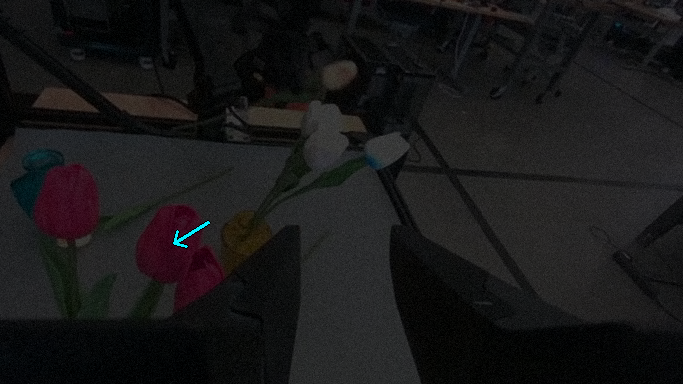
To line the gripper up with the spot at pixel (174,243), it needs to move 8.6 cm to the left.
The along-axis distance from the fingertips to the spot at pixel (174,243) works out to 8.6 cm.
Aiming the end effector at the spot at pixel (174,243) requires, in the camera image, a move down.
